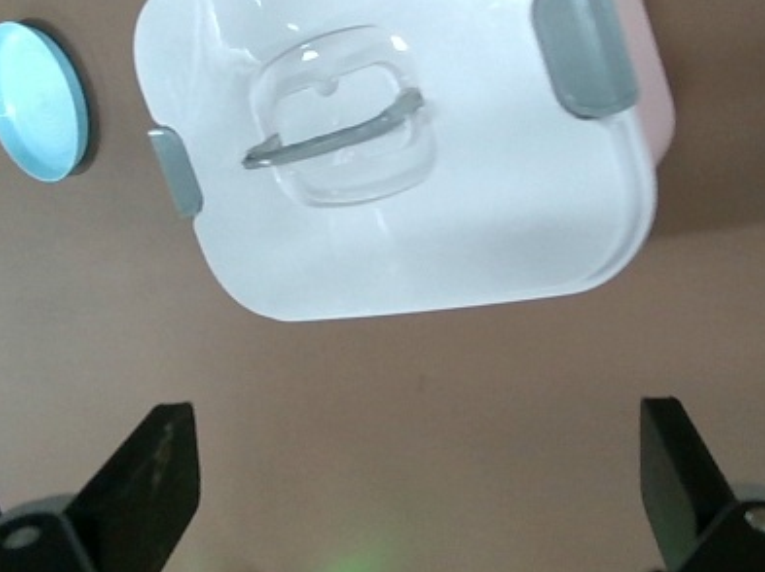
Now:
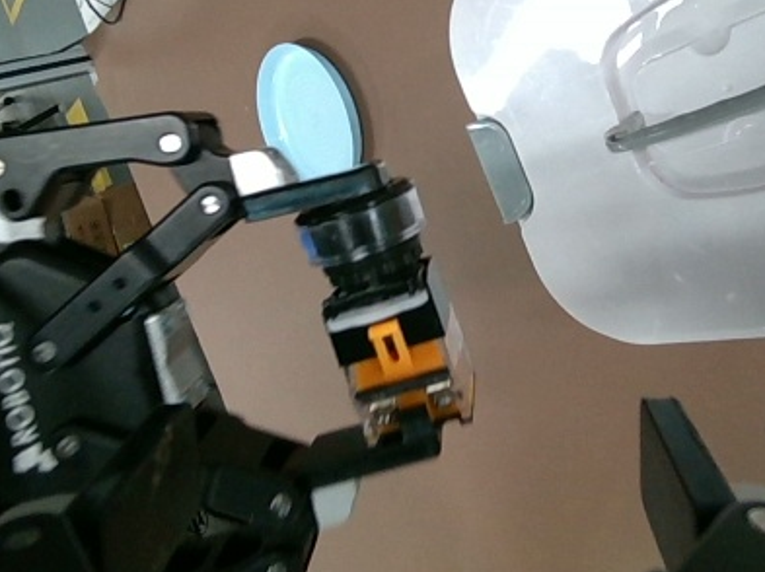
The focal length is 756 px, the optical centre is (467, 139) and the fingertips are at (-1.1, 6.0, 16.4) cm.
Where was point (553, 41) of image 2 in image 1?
[216, 68]
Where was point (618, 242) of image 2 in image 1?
[266, 237]
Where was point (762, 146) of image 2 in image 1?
[361, 170]
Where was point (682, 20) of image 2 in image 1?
[308, 65]
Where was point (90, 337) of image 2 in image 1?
out of view
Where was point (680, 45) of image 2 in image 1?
[306, 85]
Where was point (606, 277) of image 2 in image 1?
[259, 265]
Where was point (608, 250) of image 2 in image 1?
[260, 243]
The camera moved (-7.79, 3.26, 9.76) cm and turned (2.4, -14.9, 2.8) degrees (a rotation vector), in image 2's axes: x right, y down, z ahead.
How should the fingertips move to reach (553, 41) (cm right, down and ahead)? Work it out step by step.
Same point in image 1: (216, 68)
Lens distortion: small
With the camera's turn undone = (216, 68) rotated by (-2.4, 14.9, -2.8) degrees = (419, 110)
Disparity in x = 419 - 553 = -134 px
Pixels from centre = 419 - 467 = -48 px
Depth = (focal length · move right - pixels from centre · move ahead) / disparity = (756 · (-7.79) - (-48) · 9.76) / (-134) = (-5889.24 - (-468.48)) / (-134) = -5420.76 / (-134) = 40.5 cm
Right of the camera = (x - centre x) · depth / focal length = (553 - 467) · 40.5 / 756 = 4.6 cm
Down from the camera = (y - centre y) · depth / focal length = (41 - 139) · 40.5 / 756 = -5.2 cm
From the fingertips = (right, down, depth) - fingertips = (4.6, -5.2, 40.5) - (-1.1, 6.0, 16.4) = (5.7, -11.2, 24.1) cm
Between the fingers? no
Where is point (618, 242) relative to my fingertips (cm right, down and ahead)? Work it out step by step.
Same point in image 1: (266, 237)
Lens distortion: small
With the camera's turn undone = (266, 237) rotated by (-2.4, 14.9, -2.8) degrees = (472, 271)
Disparity in x = 472 - 618 = -146 px
Pixels from centre = 472 - 467 = 5 px
Depth = (focal length · move right - pixels from centre · move ahead) / disparity = (756 · (-7.79) - 5 · 9.76) / (-146) = (-5889.24 - 48.8) / (-146) = -5938.04 / (-146) = 40.7 cm
Right of the camera = (x - centre x) · depth / focal length = (618 - 467) · 40.7 / 756 = 8.1 cm
Down from the camera = (y - centre y) · depth / focal length = (242 - 139) · 40.7 / 756 = 5.5 cm
From the fingertips = (right, down, depth) - fingertips = (8.1, 5.5, 40.7) - (-1.1, 6.0, 16.4) = (9.2, -0.5, 24.3) cm
Between the fingers? no
